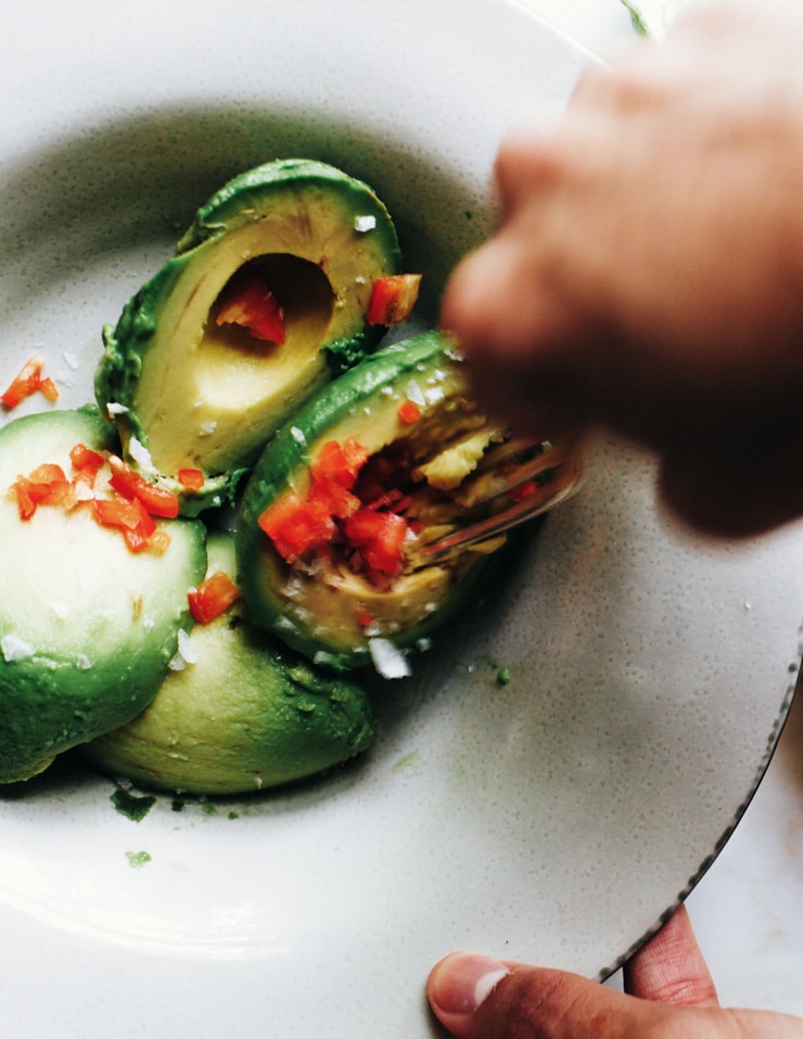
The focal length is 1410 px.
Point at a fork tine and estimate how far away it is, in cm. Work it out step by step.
Position in the image: (513, 469)
Edges: (460, 494), (571, 443)
Size in the image = sqrt((571 - 460)**2 + (494 - 443)**2) = 122 px
True size ~ 3.2 cm
Distance = focal length * true size / size in the image = 1410 * 3.2 / 122 = 37.0 cm
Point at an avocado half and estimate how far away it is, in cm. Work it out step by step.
Position in the image: (219, 358)
Edges: (138, 465), (353, 179)
Size in the image = sqrt((353 - 138)**2 + (465 - 179)**2) = 358 px
True size ~ 9.4 cm
Distance = focal length * true size / size in the image = 1410 * 9.4 / 358 = 37.0 cm
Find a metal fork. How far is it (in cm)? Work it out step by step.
Position in the image: (510, 491)
Edges: (417, 559), (577, 441)
Size in the image = sqrt((577 - 417)**2 + (559 - 441)**2) = 199 px
True size ~ 5.2 cm
Distance = focal length * true size / size in the image = 1410 * 5.2 / 199 = 36.8 cm
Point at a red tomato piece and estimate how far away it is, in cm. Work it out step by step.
Position in the image: (297, 525)
Edges: (260, 527), (333, 523)
Size in the image = sqrt((333 - 260)**2 + (527 - 523)**2) = 73 px
True size ~ 1.9 cm
Distance = focal length * true size / size in the image = 1410 * 1.9 / 73 = 36.7 cm
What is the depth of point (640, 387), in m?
0.256
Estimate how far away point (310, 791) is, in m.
0.406
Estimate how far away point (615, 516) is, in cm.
38.2
